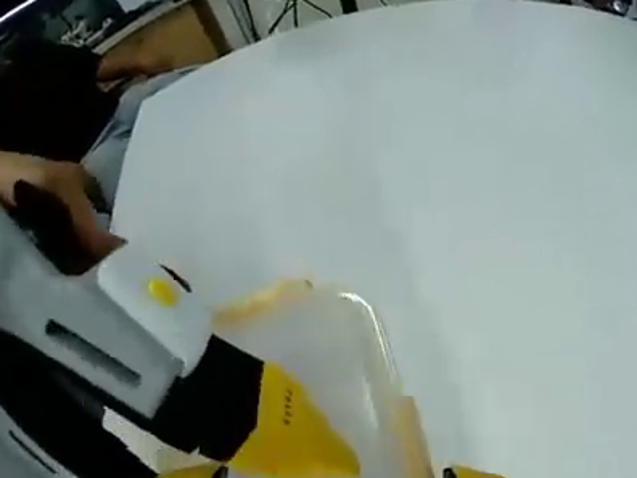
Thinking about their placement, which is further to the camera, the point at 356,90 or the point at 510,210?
the point at 356,90

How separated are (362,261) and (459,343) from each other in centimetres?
8.3

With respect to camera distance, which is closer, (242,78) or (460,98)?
(460,98)

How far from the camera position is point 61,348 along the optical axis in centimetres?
5.9

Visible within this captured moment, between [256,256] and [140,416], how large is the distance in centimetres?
18.7

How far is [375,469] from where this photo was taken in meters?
0.15

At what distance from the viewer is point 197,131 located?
0.38 m

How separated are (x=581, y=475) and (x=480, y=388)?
9.2 centimetres

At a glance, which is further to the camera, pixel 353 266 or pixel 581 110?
pixel 581 110

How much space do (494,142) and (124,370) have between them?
29.9 centimetres

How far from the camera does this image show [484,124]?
0.27 meters

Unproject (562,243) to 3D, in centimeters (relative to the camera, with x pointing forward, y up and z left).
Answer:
(19.7, 0.5, -17.2)

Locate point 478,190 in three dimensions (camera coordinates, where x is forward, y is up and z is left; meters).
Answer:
(0.235, 0.041, -0.119)

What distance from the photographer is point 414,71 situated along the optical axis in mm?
337

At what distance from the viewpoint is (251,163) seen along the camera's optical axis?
309mm

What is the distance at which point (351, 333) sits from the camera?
0.20 m

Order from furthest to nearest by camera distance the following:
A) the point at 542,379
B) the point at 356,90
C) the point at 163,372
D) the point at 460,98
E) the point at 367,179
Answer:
1. the point at 356,90
2. the point at 460,98
3. the point at 367,179
4. the point at 542,379
5. the point at 163,372

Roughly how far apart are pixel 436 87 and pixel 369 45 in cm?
13.8

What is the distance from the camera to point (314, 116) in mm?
325

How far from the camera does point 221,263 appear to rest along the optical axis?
25.7 cm

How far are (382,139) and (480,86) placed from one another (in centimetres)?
13.8

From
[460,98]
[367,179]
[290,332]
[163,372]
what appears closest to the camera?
[163,372]

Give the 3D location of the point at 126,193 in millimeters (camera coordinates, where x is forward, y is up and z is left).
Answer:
(356, 63, 227)
